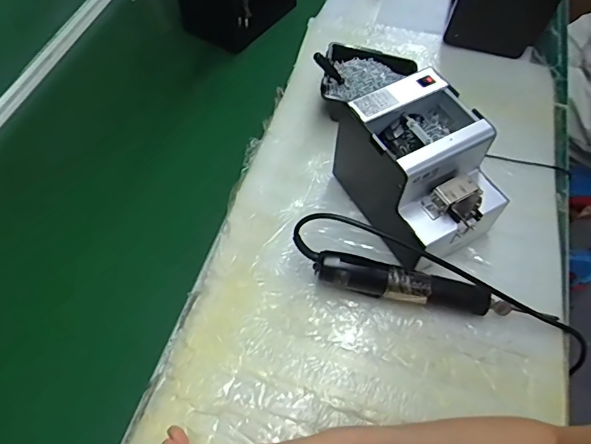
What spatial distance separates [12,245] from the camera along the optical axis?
0.712m

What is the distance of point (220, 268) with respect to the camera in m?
0.578

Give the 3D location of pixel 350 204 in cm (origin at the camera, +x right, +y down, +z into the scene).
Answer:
(7.5, -2.3, 63.2)

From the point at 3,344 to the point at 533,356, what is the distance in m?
0.727

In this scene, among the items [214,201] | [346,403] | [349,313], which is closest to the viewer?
[346,403]

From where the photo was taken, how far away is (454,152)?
1.653 ft

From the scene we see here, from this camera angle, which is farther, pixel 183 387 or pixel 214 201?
pixel 214 201

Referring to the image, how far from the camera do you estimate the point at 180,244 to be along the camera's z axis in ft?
2.527

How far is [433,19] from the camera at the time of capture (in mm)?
927

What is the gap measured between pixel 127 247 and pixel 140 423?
1.133 feet

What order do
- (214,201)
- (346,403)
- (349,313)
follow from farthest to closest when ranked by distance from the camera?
(214,201) → (349,313) → (346,403)

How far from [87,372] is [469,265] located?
602mm

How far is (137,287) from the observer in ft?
2.523

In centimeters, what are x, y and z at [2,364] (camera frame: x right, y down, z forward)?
(-43.7, 21.2, 69.0)

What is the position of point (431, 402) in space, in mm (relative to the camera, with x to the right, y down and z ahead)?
(145, 193, 495)

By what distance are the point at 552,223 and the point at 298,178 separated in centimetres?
34.4

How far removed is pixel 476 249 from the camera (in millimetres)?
594

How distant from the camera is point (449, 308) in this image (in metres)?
0.541

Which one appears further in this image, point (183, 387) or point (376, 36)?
point (376, 36)

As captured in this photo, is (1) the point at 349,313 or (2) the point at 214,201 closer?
(1) the point at 349,313

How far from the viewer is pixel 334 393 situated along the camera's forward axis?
0.501 metres

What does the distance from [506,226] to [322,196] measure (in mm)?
246

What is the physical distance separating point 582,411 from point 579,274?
1.218 ft
